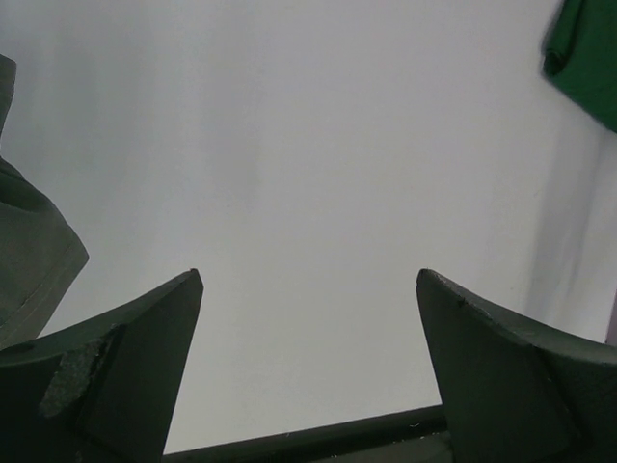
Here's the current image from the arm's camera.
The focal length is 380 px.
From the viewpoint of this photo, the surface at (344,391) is 44.4 cm away.
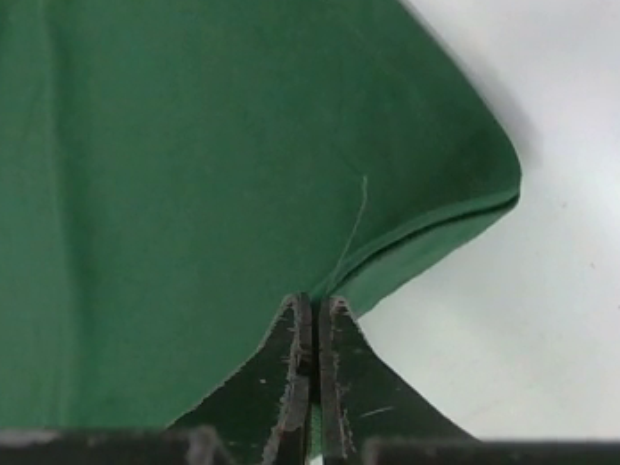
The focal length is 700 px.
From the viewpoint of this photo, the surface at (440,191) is 24.1 cm away.
